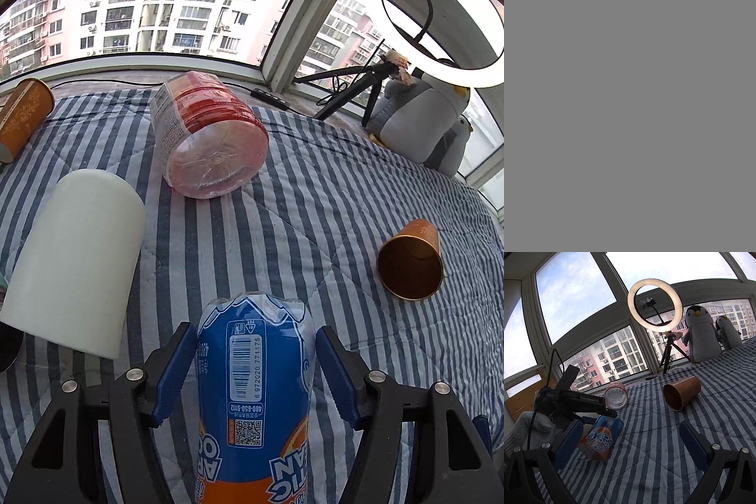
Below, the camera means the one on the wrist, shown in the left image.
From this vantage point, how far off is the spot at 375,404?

The depth is 6.0 cm.

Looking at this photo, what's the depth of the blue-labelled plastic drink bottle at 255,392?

Looks like 9.2 cm.

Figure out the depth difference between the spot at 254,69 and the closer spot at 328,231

15.0 cm more distance.

